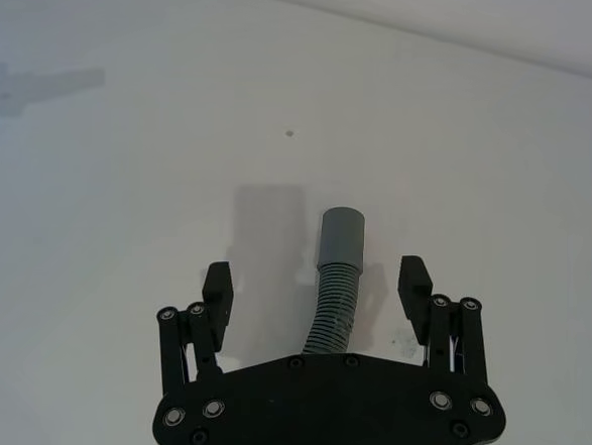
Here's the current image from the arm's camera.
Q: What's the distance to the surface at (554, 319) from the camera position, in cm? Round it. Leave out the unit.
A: 24
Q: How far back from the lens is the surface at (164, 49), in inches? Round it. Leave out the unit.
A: 14
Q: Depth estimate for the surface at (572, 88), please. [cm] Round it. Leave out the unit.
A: 32
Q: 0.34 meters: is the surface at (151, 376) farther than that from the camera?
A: nope
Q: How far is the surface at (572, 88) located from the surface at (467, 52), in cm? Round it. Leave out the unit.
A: 9
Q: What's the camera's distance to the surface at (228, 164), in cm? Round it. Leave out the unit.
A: 30
